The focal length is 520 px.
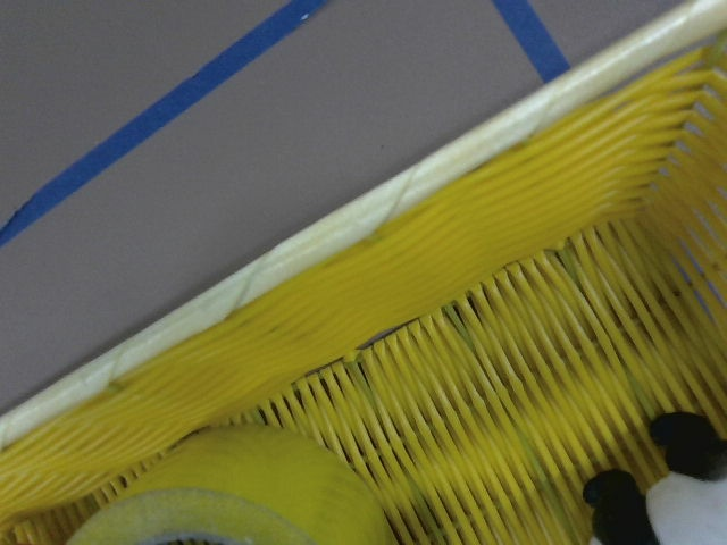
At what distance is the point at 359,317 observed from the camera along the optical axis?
6.79 inches

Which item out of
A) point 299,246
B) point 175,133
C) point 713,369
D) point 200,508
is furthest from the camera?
point 175,133

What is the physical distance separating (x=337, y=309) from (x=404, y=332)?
0.131 ft

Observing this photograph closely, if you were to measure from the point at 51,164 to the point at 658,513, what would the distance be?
0.253 metres

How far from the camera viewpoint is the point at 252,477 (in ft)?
0.550

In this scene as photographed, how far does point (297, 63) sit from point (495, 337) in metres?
0.126

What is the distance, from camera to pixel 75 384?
148mm

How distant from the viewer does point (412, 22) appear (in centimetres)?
18.9

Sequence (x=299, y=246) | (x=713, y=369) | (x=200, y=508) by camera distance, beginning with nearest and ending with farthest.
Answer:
(x=299, y=246) → (x=200, y=508) → (x=713, y=369)

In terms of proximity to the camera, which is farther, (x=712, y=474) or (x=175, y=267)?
(x=175, y=267)

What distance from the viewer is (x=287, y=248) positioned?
0.448 ft

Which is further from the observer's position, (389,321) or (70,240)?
(70,240)

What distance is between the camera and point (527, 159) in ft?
0.441

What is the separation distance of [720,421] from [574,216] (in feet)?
0.291

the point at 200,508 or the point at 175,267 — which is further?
the point at 175,267

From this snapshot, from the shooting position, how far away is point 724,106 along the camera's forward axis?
130 millimetres

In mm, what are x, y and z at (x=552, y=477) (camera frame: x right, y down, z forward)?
(67, 74, 187)

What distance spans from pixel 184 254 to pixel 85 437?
0.076m

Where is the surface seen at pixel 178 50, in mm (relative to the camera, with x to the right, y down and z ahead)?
(-72, -86, 205)

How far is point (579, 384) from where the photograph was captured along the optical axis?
0.184 metres

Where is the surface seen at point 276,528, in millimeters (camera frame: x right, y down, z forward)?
(-25, 75, 153)

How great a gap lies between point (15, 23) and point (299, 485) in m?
0.218

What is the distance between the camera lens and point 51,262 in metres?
0.221
